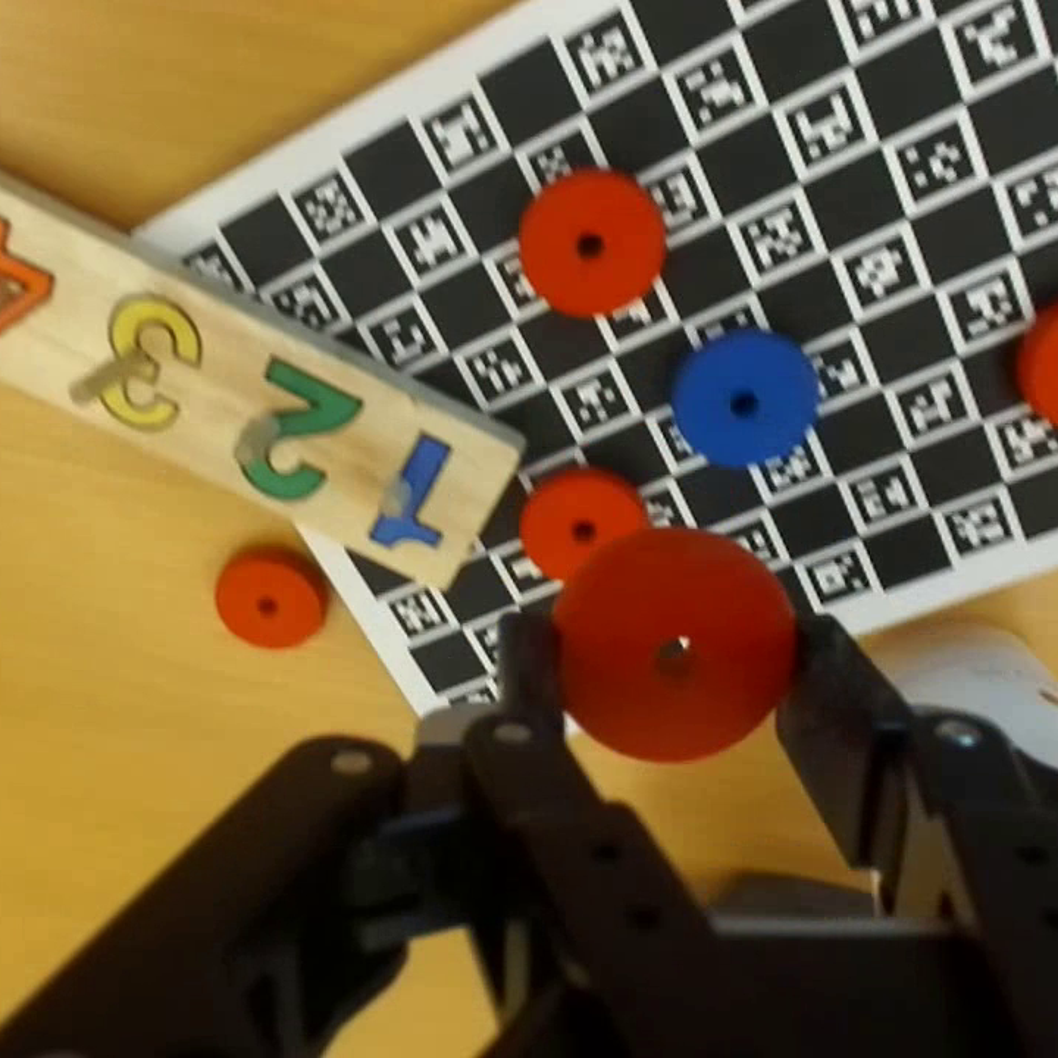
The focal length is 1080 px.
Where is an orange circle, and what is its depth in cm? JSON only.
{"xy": [663, 603], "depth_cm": 16.1}
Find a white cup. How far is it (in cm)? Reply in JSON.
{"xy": [979, 678], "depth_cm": 30.8}
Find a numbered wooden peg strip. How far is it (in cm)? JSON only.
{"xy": [75, 300], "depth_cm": 29.3}
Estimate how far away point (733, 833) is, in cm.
39.3
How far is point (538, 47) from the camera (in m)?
0.261
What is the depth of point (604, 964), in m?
0.082
